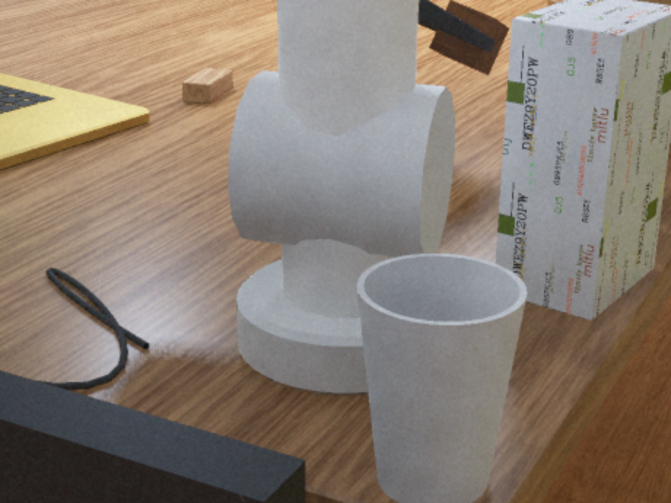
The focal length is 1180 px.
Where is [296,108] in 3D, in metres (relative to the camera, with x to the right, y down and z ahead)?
(-0.019, -0.071, 0.585)

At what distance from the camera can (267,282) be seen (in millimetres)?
659

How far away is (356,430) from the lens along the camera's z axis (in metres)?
0.581

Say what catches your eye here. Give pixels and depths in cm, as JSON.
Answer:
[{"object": "block", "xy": [207, 85], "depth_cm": 110.3}, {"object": "cup", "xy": [438, 372], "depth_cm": 48.3}]

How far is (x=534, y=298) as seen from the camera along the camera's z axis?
71.3cm

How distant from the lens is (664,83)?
0.698 meters

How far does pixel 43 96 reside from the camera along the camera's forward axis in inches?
42.44

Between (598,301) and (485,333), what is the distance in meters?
0.238

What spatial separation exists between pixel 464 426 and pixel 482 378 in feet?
0.080

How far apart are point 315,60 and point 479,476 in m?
0.211

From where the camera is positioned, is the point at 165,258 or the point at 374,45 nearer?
the point at 374,45

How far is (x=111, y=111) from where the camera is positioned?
1042 millimetres

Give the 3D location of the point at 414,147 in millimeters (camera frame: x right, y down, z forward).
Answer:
(39, -50, 569)

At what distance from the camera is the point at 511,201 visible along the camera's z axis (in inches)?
27.61

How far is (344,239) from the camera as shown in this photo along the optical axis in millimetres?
599

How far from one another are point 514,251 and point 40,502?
444mm

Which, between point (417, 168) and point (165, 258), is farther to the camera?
point (165, 258)
